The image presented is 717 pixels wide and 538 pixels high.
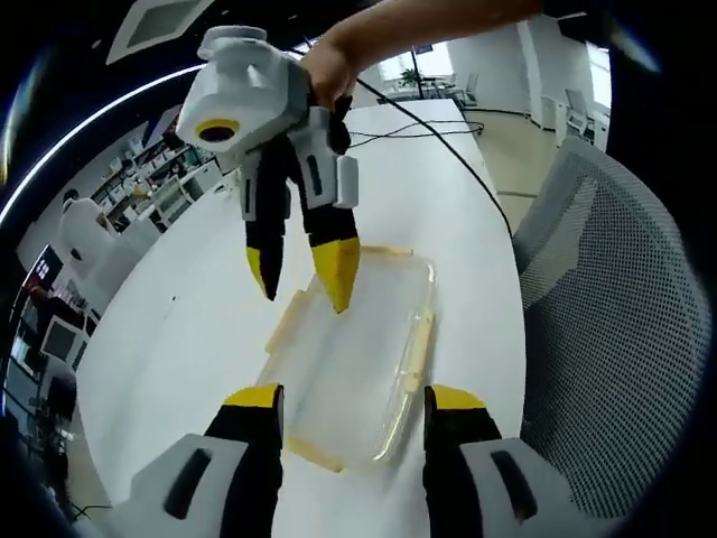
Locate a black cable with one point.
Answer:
(431, 123)

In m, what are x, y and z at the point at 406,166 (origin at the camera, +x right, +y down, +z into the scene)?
(0.119, -0.253, 0.497)

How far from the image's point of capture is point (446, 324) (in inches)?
8.81

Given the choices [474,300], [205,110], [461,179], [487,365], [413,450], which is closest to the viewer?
[205,110]

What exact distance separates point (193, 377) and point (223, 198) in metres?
0.699

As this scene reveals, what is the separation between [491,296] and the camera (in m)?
0.229

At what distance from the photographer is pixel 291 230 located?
0.424m

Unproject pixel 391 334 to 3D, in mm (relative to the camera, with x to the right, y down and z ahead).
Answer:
(37, 59, 233)

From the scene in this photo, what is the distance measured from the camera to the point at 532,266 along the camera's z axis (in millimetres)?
244

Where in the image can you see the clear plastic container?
[353, 359]

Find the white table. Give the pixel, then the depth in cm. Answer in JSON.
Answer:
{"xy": [168, 336], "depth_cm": 31.9}

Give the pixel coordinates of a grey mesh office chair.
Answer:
(611,325)

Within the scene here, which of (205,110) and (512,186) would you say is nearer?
(205,110)

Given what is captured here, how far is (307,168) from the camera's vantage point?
0.132 meters

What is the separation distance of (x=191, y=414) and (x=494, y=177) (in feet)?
8.295

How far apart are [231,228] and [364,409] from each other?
51.9cm

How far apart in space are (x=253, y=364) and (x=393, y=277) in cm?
19.7

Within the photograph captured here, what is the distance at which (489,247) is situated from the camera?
275 mm

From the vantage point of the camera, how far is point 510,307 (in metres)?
0.213

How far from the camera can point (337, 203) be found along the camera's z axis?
0.130 metres

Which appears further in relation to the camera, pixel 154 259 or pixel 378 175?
pixel 154 259
